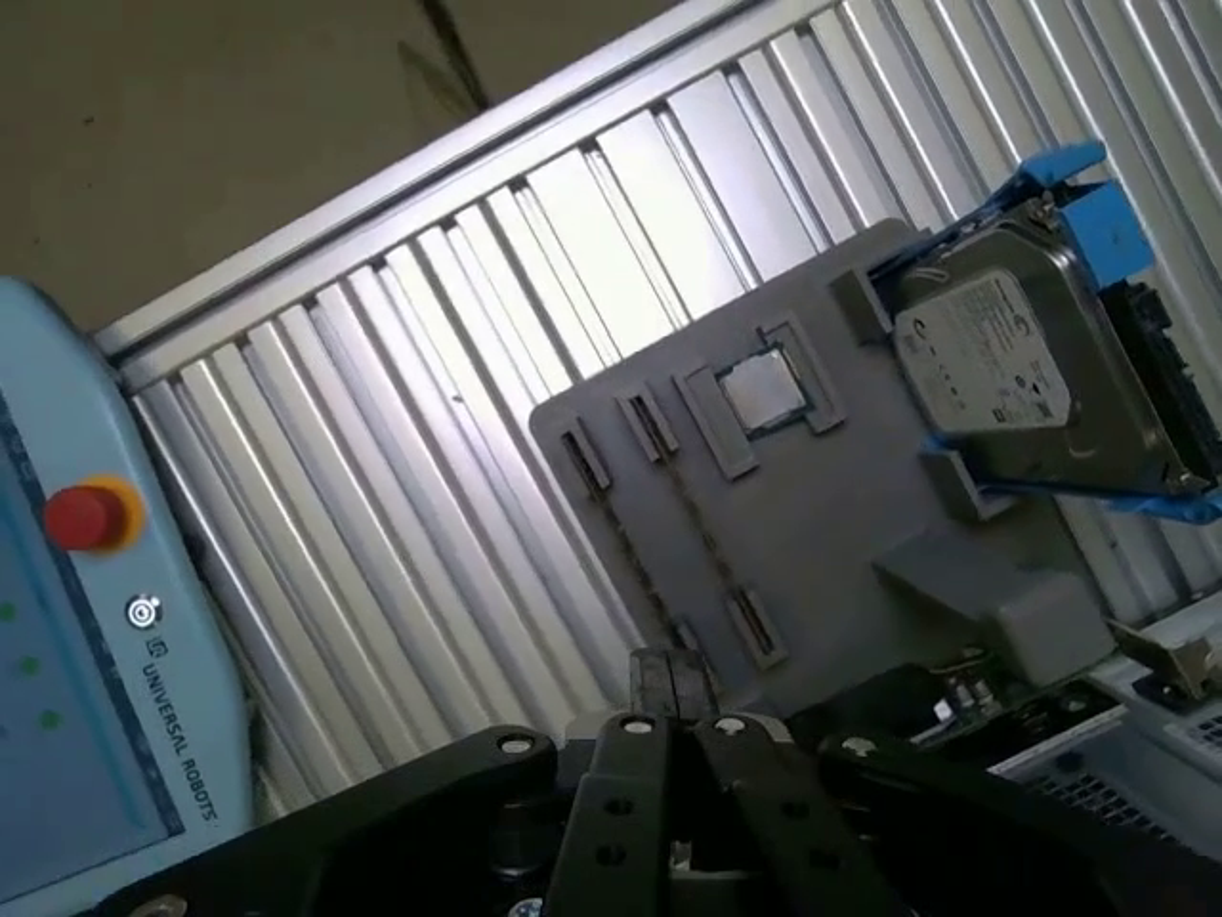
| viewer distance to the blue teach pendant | 14.0in |
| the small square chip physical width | 1.3in |
